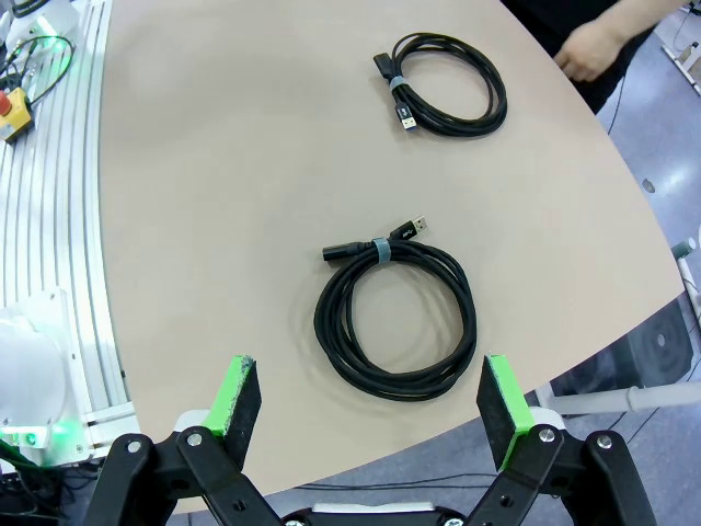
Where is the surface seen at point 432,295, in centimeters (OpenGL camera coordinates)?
(7.0, -2.1, -34.0)

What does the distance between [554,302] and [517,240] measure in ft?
0.231

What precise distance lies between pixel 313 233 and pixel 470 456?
1.044 m

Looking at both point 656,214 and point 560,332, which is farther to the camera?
point 656,214

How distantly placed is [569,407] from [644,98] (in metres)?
1.896

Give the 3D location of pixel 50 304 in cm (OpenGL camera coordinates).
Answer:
(-42.0, -4.5, -44.1)

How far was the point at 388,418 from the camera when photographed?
1.002 feet

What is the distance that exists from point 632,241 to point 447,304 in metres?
0.246

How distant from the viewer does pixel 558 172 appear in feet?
1.285

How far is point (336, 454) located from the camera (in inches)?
11.57

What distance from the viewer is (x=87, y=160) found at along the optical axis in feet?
1.751

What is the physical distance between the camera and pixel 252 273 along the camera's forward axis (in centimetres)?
33.7

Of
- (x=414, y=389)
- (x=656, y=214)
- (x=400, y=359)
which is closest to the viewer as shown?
(x=414, y=389)

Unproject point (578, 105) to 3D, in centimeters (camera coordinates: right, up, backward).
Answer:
(29.7, 21.7, -43.0)

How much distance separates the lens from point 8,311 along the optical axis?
1.422ft

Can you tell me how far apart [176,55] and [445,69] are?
1.113 feet

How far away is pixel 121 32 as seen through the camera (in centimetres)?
44.2

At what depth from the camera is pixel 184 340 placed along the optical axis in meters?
0.316

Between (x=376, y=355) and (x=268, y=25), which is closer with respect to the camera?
(x=376, y=355)

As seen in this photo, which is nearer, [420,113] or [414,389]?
[414,389]

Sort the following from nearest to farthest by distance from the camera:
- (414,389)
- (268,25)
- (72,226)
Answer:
(414,389), (268,25), (72,226)

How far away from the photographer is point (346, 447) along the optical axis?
296 millimetres

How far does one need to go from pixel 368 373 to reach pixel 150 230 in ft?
0.791
